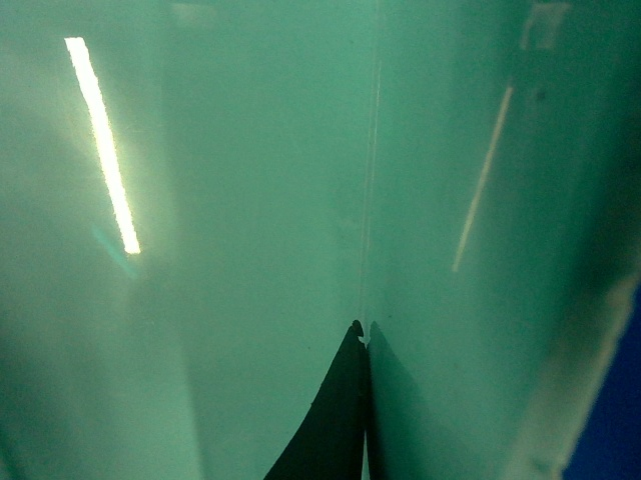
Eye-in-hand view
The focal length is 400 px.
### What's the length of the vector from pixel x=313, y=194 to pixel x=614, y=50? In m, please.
around 0.076 m

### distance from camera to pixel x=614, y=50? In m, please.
around 0.051 m

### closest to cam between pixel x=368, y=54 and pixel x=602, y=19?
pixel x=602, y=19

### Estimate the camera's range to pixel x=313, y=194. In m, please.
around 0.114 m

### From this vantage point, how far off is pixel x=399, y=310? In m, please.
around 0.087 m

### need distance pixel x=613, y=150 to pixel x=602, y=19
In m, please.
around 0.017 m

